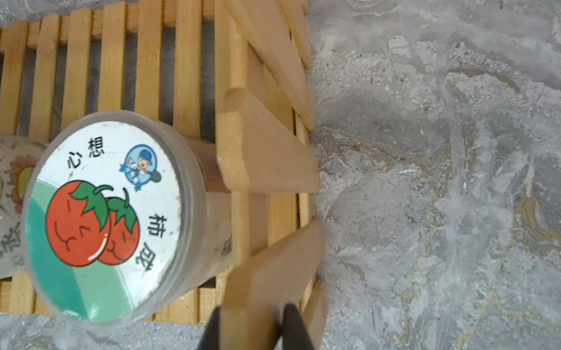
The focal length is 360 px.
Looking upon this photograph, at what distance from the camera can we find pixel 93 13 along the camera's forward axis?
0.27 metres

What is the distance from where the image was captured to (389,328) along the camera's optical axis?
0.757 feet

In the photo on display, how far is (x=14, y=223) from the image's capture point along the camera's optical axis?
7.56 inches

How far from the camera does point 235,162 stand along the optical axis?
0.08m

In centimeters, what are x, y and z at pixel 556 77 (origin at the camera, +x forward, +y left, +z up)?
(21.9, -16.3, 5.6)

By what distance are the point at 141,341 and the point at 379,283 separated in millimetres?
164

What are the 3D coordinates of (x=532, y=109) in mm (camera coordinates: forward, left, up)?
(221, -149, 38)

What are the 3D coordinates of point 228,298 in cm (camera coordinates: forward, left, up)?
(7.5, 1.1, -2.2)

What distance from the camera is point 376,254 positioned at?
9.20 inches

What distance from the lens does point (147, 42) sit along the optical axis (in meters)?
0.25

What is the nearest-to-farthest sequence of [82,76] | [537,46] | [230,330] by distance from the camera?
[230,330]
[537,46]
[82,76]

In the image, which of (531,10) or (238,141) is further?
(531,10)

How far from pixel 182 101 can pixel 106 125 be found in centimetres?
9.3

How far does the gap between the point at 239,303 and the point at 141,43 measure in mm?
232

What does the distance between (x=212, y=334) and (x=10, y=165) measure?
0.578 ft

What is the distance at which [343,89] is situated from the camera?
0.24 meters

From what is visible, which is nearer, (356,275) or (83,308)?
(83,308)

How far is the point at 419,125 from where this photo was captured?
232 mm

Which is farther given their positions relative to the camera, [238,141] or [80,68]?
[80,68]

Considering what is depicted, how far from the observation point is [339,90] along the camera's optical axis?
0.24 meters

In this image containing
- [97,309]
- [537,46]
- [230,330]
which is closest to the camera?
[230,330]

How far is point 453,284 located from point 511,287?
0.095 ft

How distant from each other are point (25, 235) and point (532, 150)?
26.9cm
